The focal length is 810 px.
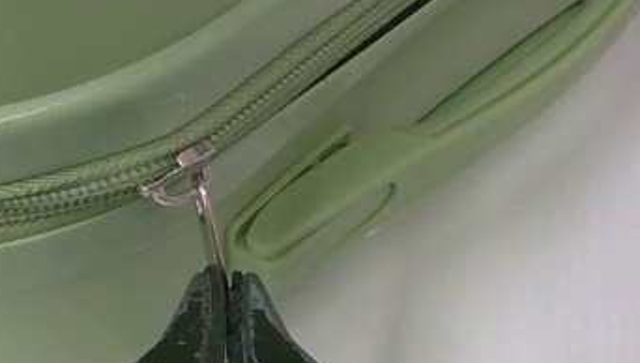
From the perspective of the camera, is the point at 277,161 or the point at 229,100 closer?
the point at 229,100

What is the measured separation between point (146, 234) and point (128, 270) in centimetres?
1.8

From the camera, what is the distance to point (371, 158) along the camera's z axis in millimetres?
215

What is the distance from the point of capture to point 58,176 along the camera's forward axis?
0.467 ft

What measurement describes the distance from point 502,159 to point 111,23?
0.675 ft

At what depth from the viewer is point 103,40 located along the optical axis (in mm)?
131

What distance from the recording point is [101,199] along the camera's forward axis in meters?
0.150

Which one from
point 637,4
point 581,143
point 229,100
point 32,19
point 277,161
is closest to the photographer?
point 32,19

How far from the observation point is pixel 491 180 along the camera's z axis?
11.88 inches

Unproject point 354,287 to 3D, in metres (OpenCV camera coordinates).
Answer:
(0.011, 0.035, 0.272)

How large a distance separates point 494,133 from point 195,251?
0.339 ft

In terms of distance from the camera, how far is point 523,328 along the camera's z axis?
267 millimetres

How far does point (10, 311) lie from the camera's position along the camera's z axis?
175 millimetres

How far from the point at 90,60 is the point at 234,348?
58 mm

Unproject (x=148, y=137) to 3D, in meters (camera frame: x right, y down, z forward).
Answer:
(-0.032, -0.008, 0.147)

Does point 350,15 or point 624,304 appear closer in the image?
point 350,15

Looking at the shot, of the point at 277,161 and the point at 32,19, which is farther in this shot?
the point at 277,161

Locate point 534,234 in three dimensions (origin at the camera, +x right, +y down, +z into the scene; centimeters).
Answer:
(7.3, 1.9, 28.9)

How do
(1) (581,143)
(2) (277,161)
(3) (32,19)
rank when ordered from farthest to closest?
1. (1) (581,143)
2. (2) (277,161)
3. (3) (32,19)

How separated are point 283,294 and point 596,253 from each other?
0.108 metres

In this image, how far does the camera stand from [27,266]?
0.154 m

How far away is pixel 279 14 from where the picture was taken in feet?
0.491

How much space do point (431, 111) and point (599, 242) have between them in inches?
3.46
